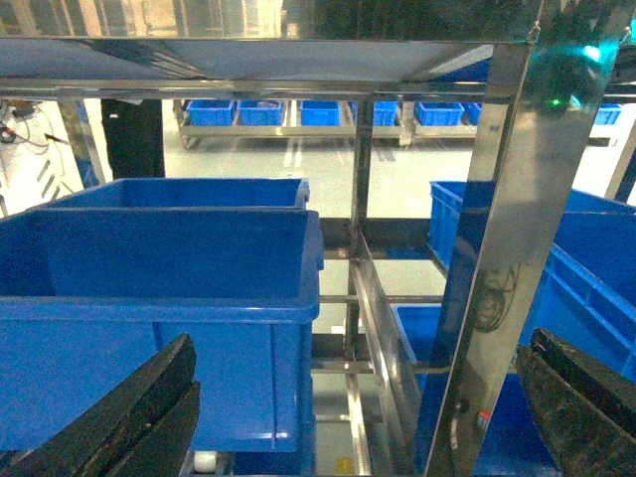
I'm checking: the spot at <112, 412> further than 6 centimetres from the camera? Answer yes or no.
yes
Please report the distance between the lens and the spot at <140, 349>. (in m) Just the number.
0.345
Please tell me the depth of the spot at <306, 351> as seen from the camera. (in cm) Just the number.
38.3
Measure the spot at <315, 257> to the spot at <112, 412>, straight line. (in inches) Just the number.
15.0
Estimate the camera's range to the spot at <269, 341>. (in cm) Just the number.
34.8
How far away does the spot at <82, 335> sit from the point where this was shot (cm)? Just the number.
34.2
